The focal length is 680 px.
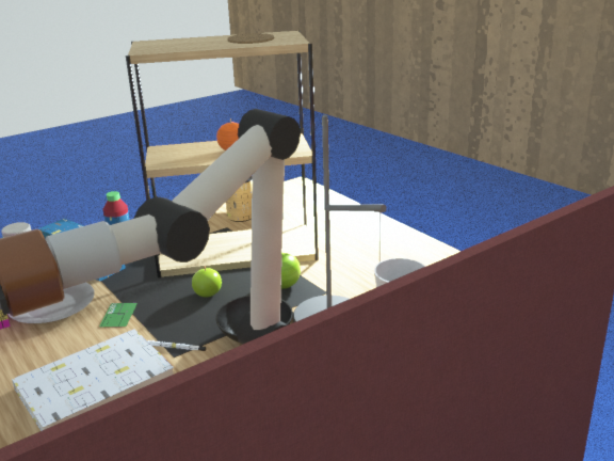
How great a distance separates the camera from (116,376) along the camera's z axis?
1.141 m

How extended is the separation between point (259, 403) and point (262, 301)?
264mm

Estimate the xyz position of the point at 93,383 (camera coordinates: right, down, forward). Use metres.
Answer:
(-0.355, 0.254, 1.125)

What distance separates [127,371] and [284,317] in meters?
0.304

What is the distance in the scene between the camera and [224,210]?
179.8 centimetres

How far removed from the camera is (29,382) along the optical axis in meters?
1.133

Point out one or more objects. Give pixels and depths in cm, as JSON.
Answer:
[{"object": "coaster", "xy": [251, 38], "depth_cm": 136.6}, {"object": "book", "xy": [90, 378], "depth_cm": 113.8}, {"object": "card", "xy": [117, 315], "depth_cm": 134.8}]

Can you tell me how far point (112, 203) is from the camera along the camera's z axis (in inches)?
63.22

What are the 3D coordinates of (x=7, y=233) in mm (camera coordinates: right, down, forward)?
(-658, 6, 1484)

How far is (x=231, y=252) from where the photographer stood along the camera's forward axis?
1542 mm

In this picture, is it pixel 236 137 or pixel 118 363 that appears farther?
pixel 236 137

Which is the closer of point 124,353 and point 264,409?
point 264,409

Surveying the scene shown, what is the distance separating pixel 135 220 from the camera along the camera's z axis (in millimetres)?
772

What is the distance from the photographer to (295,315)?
4.281 feet

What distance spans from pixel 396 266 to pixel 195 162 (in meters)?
0.509

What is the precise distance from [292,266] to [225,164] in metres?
0.547

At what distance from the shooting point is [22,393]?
1109 millimetres

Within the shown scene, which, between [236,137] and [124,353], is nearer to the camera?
[124,353]
